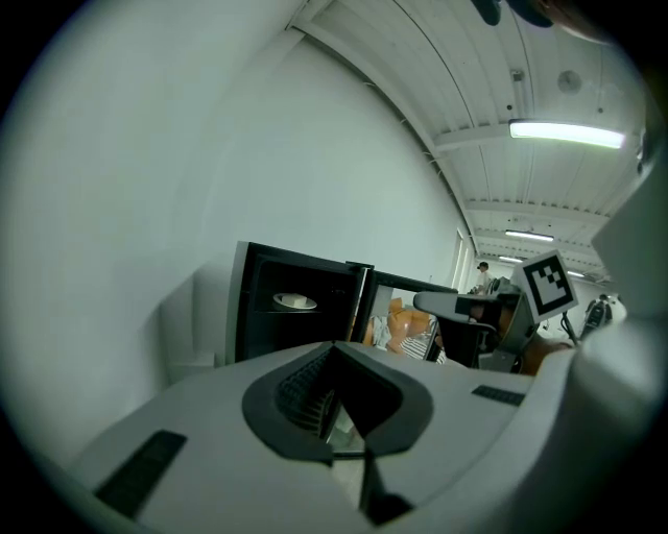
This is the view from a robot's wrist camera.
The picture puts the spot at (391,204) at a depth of one hundred thirty-four centimetres.
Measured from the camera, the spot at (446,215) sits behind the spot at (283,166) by one hundred fifty-five centimetres.
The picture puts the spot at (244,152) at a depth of sixty-one centimetres.
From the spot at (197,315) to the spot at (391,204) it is one hundred sixty-two centimetres.
